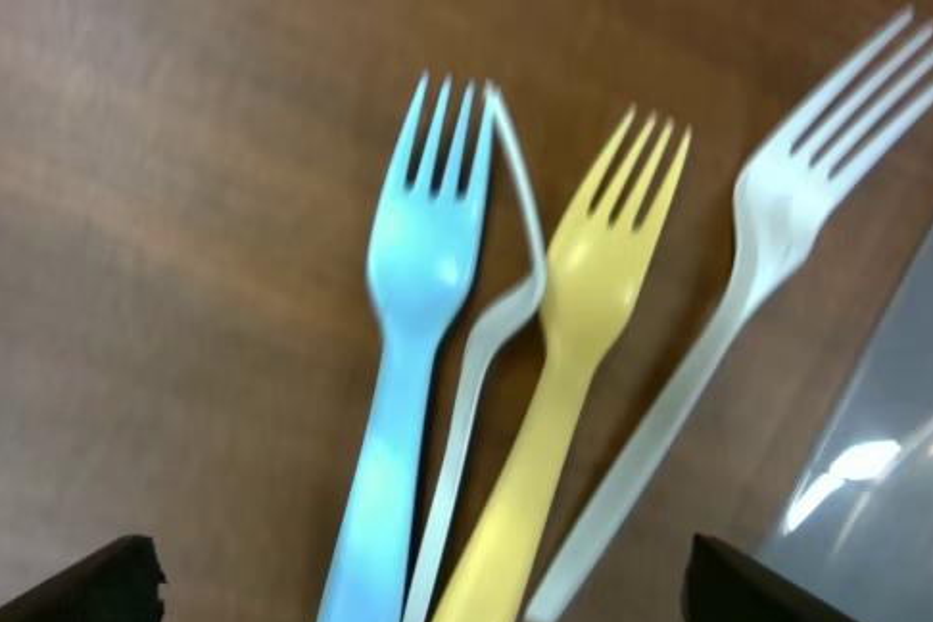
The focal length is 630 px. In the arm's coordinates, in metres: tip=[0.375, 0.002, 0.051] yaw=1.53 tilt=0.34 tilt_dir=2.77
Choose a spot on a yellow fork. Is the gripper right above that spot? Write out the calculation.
Yellow fork: at (601, 248)
Spot straight below the gripper: (393, 454)
Offset right in the picture ≈ 0.050 m
Offset up in the picture ≈ 0.050 m
Picture right, in the arm's axes = (cos(yaw), sin(yaw)) = (cos(1.53), sin(1.53)) = (0.041, 0.999)
Picture up, in the arm's axes = (-sin(yaw), cos(yaw)) = (-0.999, 0.041)
Move = offset right × picture right + offset up × picture up = 0.050 × (0.041, 0.999) + 0.050 × (-0.999, 0.041) = (-0.048, 0.052) m
Target = tip + move = (0.375, 0.002) + (-0.048, 0.052) = (0.327, 0.054) m
Length of the move = √((-0.048)² + 0.052²) = 0.071 m
Lined up (within 0.02 m)? 0.071 ≥ 0.02, so no
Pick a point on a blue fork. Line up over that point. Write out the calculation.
Blue fork: at (430, 219)
Spot straight below the gripper: (393, 454)
Offset right in the picture ≈ 0.008 m
Offset up in the picture ≈ 0.056 m
Picture right, in the arm's axes = (cos(yaw), sin(yaw)) = (cos(1.53), sin(1.53)) = (0.041, 0.999)
Picture up, in the arm's axes = (-sin(yaw), cos(yaw)) = (-0.999, 0.041)
Move = offset right × picture right + offset up × picture up = 0.008 × (0.041, 0.999) + 0.056 × (-0.999, 0.041) = (-0.056, 0.010) m
Target = tip + move = (0.375, 0.002) + (-0.056, 0.010) = (0.319, 0.012) m
Length of the move = √((-0.056)² + 0.010²) = 0.057 m
Lined up to begin with (within 0.02 m)? 0.057 ≥ 0.02, so no
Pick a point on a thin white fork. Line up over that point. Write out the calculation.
Thin white fork: at (797, 181)
Spot straight below the gripper: (393, 454)
Offset right in the picture ≈ 0.101 m
Offset up in the picture ≈ 0.067 m
Picture right, in the arm's axes = (cos(yaw), sin(yaw)) = (cos(1.53), sin(1.53)) = (0.041, 0.999)
Picture up, in the arm's axes = (-sin(yaw), cos(yaw)) = (-0.999, 0.041)
Move = offset right × picture right + offset up × picture up = 0.101 × (0.041, 0.999) + 0.067 × (-0.999, 0.041) = (-0.063, 0.104) m
Target = tip + move = (0.375, 0.002) + (-0.063, 0.104) = (0.312, 0.106) m
Length of the move = √((-0.063)² + 0.104²) = 0.122 m
Lined up to begin with (within 0.02 m)? 0.122 ≥ 0.02, so no
